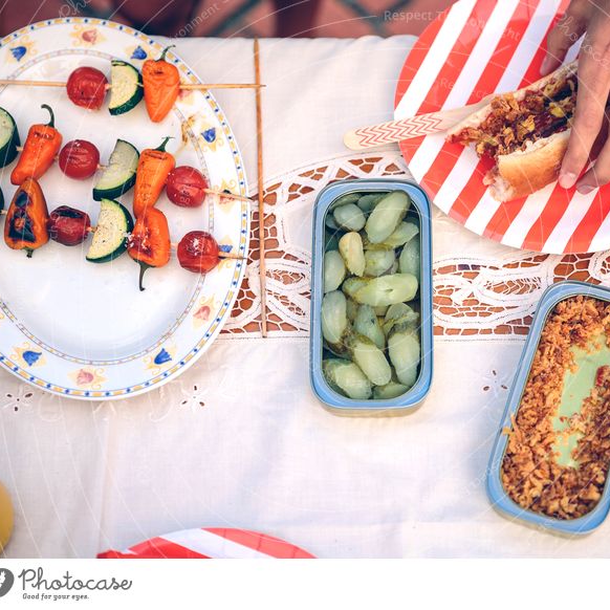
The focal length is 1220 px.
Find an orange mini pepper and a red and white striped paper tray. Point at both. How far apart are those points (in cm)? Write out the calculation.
Orange mini pepper: at (150, 242), depth ≈ 90.1 cm
Red and white striped paper tray: at (211, 546), depth ≈ 83.7 cm
Difference across the image ≈ 21.8 cm
Depth difference = 90.1 − 83.7 = 6.4 cm
Distance = √(difference across the image² + depth difference²) = √(21.8² + 6.4²) = 22.7 cm
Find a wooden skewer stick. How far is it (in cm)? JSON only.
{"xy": [260, 187], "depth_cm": 94.0}
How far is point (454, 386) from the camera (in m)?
0.90
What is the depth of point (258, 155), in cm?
95.0
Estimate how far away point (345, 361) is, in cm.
85.9
